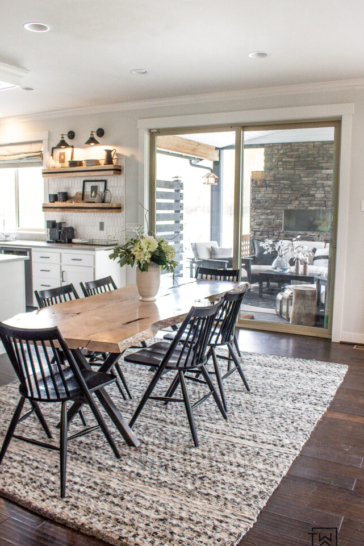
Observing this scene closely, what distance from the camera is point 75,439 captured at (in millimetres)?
2854

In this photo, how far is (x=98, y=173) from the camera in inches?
244

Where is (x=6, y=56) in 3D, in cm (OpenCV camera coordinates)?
(-158, -194, 433)

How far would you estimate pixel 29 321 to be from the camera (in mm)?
2796

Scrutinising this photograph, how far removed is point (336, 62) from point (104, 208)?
3244 mm

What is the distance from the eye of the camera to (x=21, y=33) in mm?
3725

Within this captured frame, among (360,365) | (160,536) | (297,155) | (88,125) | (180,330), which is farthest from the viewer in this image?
(88,125)

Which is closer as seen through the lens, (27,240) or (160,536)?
(160,536)

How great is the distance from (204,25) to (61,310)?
227cm

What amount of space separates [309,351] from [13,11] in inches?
149

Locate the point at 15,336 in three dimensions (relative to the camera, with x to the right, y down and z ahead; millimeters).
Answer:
(-786, 300, 2275)

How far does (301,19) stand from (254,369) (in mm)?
2710

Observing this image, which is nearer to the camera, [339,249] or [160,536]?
[160,536]

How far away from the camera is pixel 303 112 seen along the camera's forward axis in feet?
16.6

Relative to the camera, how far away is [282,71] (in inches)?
180

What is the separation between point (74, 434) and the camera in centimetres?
259

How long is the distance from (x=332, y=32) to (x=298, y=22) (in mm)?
338

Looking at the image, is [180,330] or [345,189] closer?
[180,330]

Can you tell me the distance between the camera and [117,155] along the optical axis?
6.22m

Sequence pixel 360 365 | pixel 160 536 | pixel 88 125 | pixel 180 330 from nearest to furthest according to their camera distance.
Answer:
pixel 160 536 → pixel 180 330 → pixel 360 365 → pixel 88 125

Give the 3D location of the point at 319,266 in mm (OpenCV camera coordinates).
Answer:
(1511, -69, 5293)

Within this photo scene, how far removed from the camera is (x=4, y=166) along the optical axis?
737cm

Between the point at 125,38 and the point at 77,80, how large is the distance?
138cm
